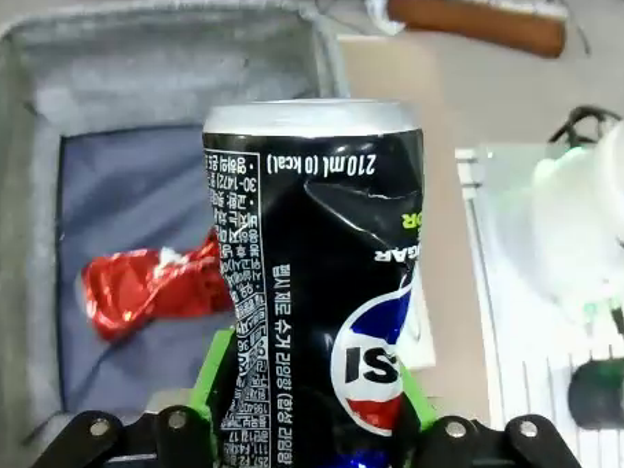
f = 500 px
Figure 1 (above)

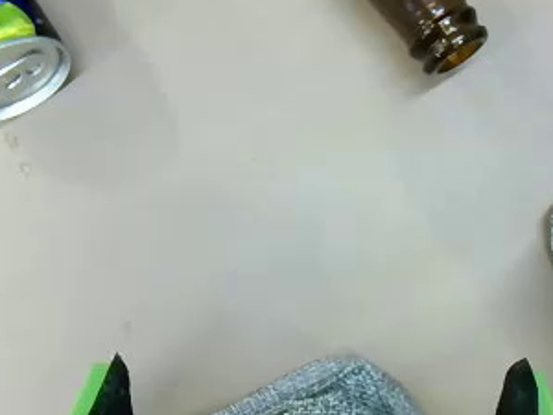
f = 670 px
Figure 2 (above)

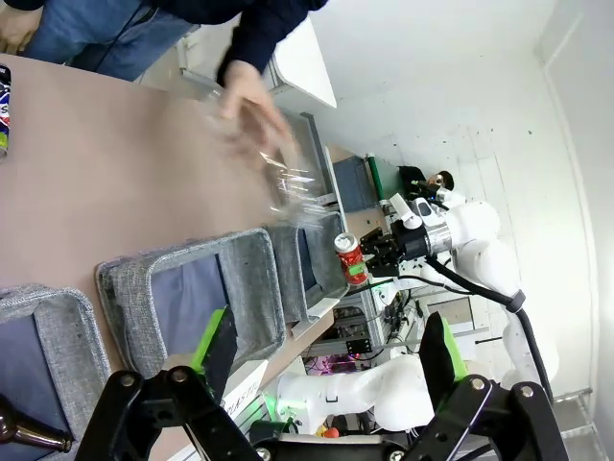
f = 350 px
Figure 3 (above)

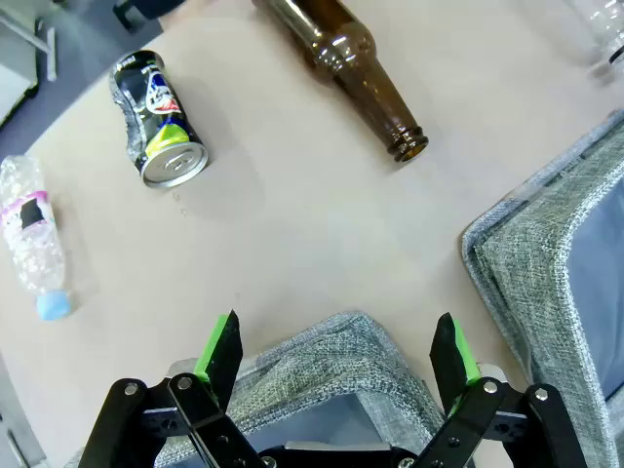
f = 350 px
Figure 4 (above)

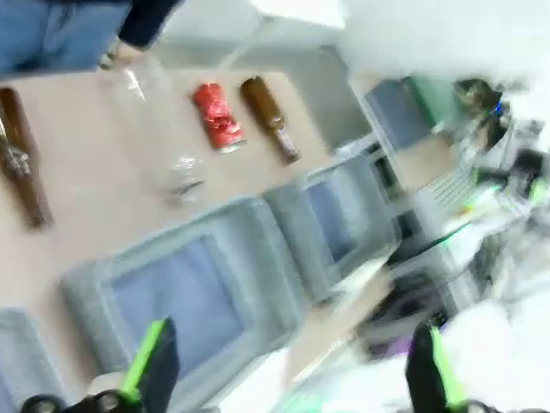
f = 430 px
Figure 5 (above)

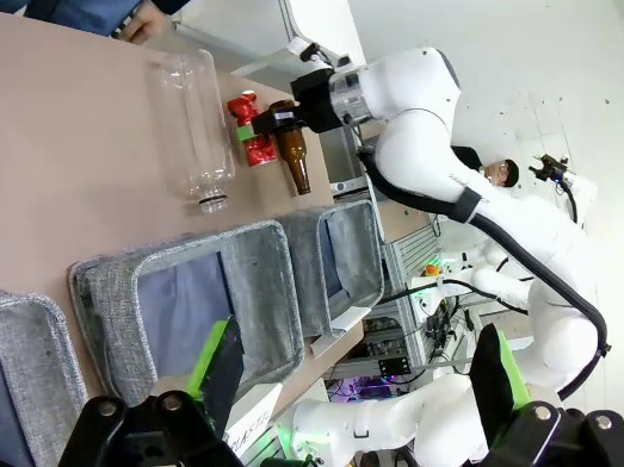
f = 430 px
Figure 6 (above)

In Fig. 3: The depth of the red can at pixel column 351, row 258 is 76 cm.
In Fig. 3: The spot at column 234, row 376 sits 52 cm from the camera.
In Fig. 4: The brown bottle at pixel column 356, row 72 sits 22 cm from the camera.
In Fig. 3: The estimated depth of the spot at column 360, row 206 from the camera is 192 cm.
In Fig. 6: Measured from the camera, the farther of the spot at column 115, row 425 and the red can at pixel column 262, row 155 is the red can at pixel column 262, row 155.
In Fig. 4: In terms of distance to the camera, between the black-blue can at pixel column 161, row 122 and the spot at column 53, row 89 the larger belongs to the spot at column 53, row 89.
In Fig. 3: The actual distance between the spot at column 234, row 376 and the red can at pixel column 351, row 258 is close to 36 cm.
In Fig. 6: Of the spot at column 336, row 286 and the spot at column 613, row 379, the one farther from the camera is the spot at column 613, row 379.
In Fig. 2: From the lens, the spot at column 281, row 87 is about 25 cm away.
